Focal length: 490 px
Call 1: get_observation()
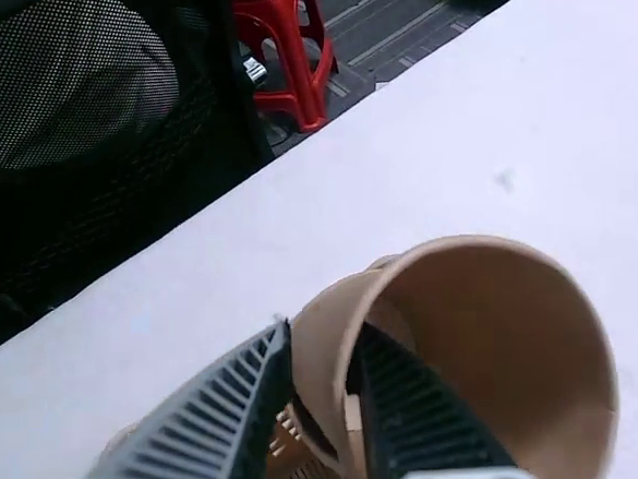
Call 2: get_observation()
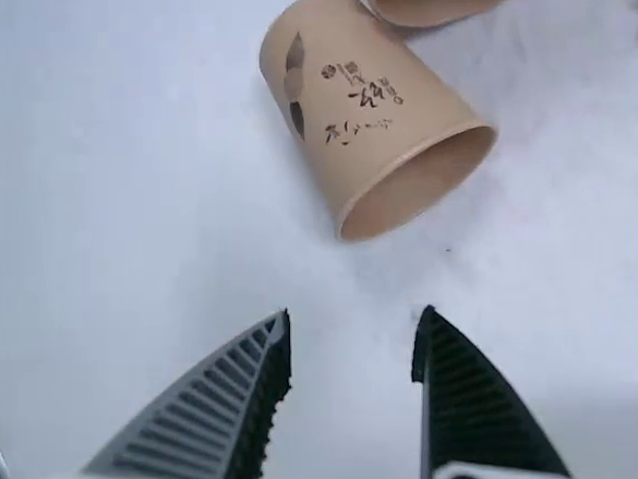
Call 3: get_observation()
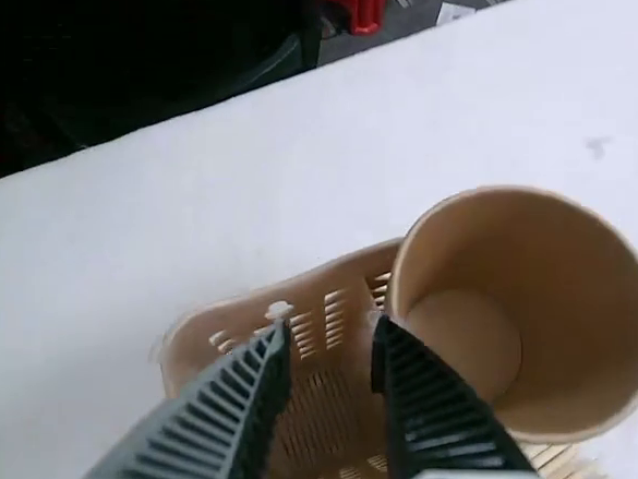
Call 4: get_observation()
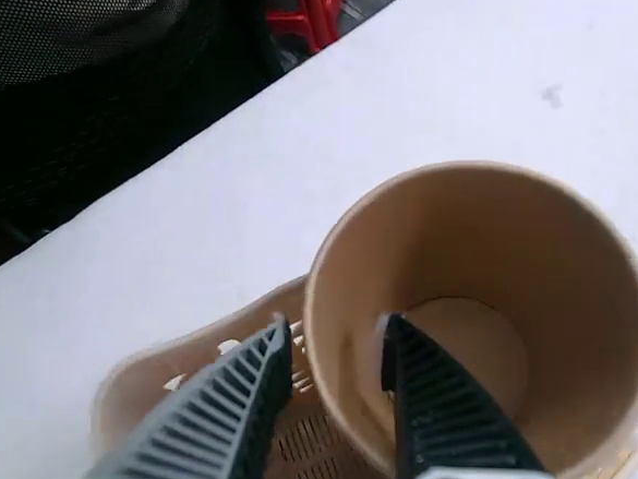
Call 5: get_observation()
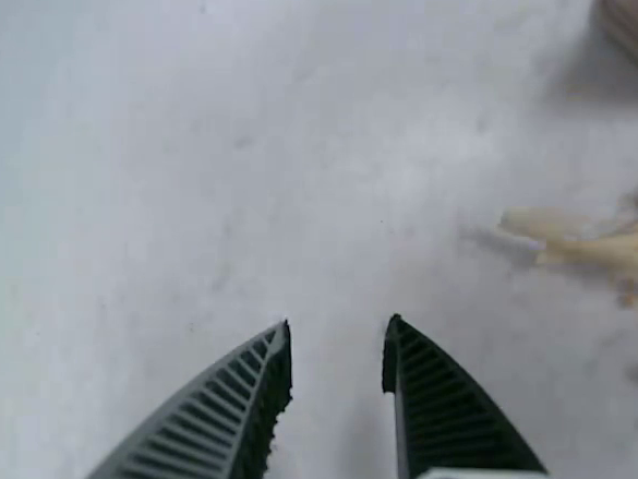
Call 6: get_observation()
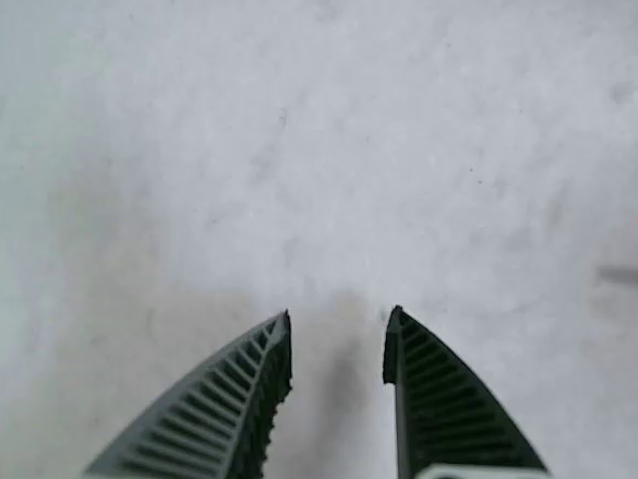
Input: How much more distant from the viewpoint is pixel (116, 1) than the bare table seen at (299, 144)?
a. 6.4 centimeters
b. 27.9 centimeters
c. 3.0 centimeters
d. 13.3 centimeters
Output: c
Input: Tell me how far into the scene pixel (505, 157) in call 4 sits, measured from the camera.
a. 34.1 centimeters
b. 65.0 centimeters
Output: a
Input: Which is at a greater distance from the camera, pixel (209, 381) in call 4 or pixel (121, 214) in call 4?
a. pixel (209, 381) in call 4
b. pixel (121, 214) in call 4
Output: b
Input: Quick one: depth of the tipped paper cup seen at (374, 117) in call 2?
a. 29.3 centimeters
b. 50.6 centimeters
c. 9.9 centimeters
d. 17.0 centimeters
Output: d
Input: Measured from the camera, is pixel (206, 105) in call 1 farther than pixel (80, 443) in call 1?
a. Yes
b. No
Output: a
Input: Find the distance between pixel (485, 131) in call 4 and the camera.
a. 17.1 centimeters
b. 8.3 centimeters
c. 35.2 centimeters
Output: c
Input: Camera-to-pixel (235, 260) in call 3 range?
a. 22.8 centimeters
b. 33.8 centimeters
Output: b
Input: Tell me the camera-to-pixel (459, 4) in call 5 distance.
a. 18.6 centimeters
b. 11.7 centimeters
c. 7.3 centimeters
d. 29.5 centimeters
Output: a
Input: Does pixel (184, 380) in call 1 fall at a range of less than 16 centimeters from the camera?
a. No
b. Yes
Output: a
